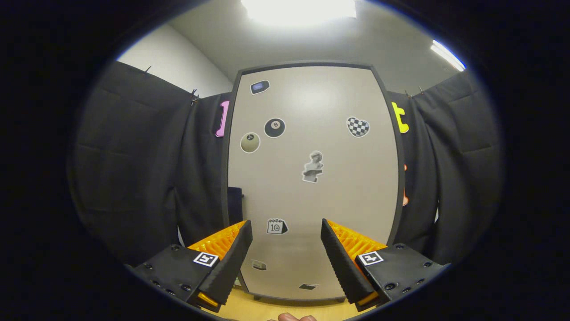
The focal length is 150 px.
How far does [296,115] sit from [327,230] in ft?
0.815

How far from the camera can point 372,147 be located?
243 mm

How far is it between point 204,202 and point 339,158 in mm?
1223

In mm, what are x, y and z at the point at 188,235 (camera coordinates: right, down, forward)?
(-951, 790, 972)

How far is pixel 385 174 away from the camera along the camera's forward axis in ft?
0.760

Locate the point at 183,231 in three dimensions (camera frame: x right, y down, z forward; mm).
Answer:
(-966, 721, 942)

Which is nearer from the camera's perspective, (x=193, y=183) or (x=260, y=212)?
(x=260, y=212)

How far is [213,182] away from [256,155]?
3.284ft

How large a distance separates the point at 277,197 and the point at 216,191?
3.318 ft

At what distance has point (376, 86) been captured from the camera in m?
0.248

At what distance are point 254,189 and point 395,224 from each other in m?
0.321

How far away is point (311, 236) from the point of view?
0.822ft

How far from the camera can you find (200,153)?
1.128 meters

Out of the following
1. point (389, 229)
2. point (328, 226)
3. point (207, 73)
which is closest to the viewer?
point (328, 226)

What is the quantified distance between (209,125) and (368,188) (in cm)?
137.5

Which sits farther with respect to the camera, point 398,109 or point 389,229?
point 398,109

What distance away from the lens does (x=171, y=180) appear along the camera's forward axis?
957 mm

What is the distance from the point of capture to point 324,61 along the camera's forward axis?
0.286 meters

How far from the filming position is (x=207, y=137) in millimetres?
1156

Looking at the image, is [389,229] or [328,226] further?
[389,229]

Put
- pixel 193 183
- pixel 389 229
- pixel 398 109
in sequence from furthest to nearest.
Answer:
pixel 193 183, pixel 398 109, pixel 389 229

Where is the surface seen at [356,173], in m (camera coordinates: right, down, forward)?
(0.133, 0.021, 0.246)

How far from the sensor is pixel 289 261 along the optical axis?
252 mm
